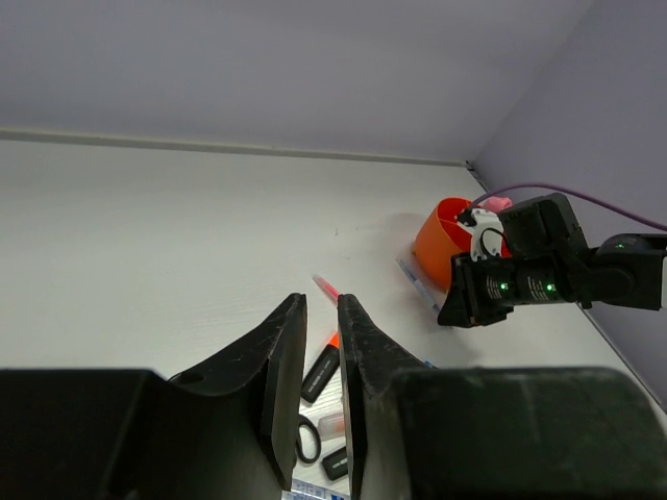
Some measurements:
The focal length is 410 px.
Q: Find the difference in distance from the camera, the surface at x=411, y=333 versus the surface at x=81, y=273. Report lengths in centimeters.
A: 13 cm
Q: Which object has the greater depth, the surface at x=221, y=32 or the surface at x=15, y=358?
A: the surface at x=221, y=32
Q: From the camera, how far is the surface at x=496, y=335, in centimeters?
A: 64 cm
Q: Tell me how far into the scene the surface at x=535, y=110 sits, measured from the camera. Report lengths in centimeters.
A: 91 cm
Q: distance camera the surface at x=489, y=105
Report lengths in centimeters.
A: 92 cm
